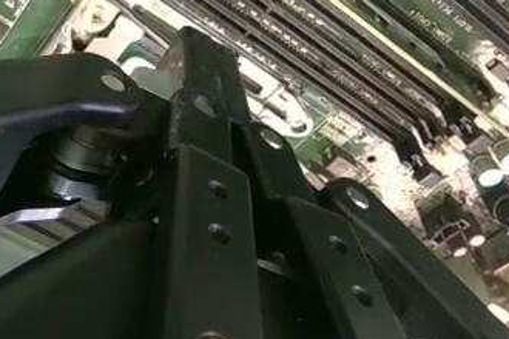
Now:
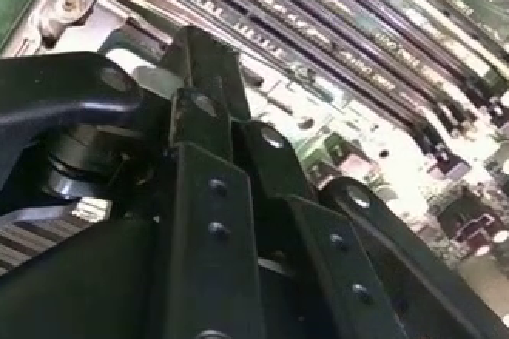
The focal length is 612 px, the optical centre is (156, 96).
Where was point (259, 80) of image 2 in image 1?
[258, 88]
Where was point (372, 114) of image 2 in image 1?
[358, 124]
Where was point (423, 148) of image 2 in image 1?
[401, 157]
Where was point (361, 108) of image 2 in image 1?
[348, 118]
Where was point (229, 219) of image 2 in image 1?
on the gripper
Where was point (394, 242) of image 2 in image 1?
on the gripper
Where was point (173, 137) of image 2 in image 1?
on the gripper
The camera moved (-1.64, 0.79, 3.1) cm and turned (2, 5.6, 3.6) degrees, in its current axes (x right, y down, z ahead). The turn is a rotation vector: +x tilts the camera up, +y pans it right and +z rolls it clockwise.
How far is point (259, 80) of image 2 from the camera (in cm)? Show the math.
Same point in image 1: (258, 88)
Lens distortion: small
Without the rotation = (258, 88) rotated by (-2, -5.6, -3.6) degrees = (197, 105)
Parallax in x = 197 - 259 = -62 px
Pixels from centre = 197 - 156 = 41 px
Depth = (focal length * move right - pixels from centre * move ahead) / parallax = (612 * (-1.64) - 41 * 3.1) / (-62) = (-1003.68 - 127.1) / (-62) = -1130.78 / (-62) = 18.2 cm
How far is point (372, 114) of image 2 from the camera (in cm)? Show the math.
Same point in image 1: (358, 124)
Lens distortion: small
Without the rotation = (358, 124) rotated by (-2, -5.6, -3.6) degrees = (296, 134)
Parallax in x = 296 - 372 = -76 px
Pixels from centre = 296 - 156 = 140 px
Depth = (focal length * move right - pixels from centre * move ahead) / parallax = (612 * (-1.64) - 140 * 3.1) / (-76) = (-1003.68 - 434) / (-76) = -1437.68 / (-76) = 18.9 cm
